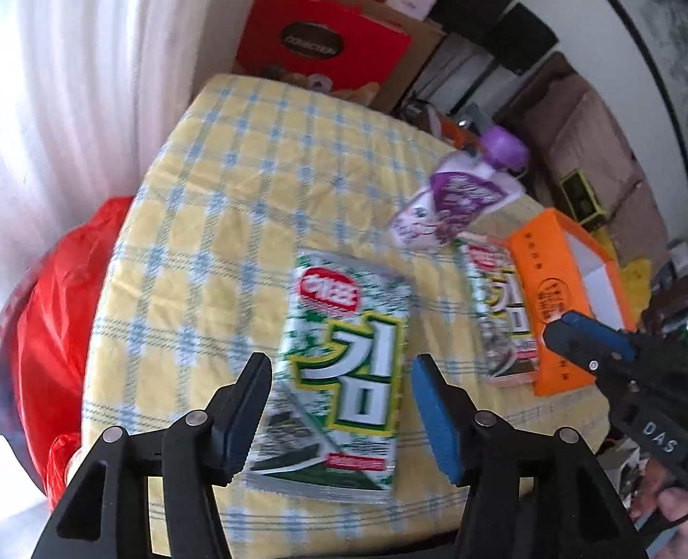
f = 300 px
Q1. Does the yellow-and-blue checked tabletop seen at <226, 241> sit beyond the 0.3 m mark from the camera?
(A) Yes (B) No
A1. B

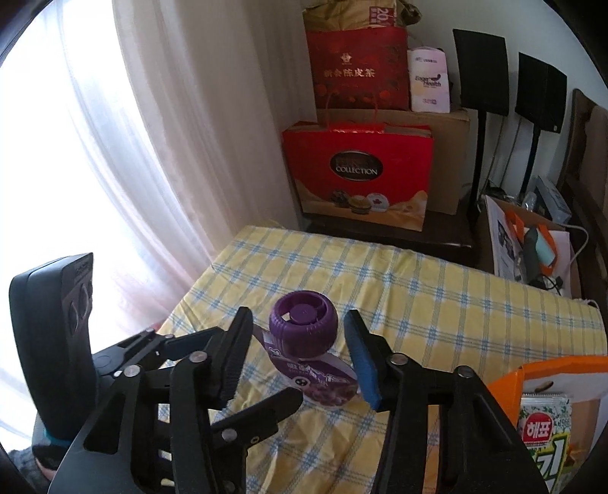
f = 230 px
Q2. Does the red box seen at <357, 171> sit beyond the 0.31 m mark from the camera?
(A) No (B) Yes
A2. B

